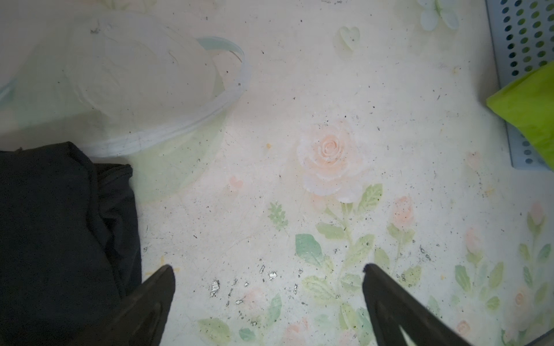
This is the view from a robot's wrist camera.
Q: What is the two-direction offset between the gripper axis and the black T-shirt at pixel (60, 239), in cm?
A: The alignment correction needed for the black T-shirt at pixel (60, 239) in the gripper frame is 17.2 centimetres left and 3.5 centimetres down.
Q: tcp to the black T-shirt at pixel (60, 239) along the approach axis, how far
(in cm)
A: The axial distance from the jaws to the black T-shirt at pixel (60, 239) is 5.9 centimetres.
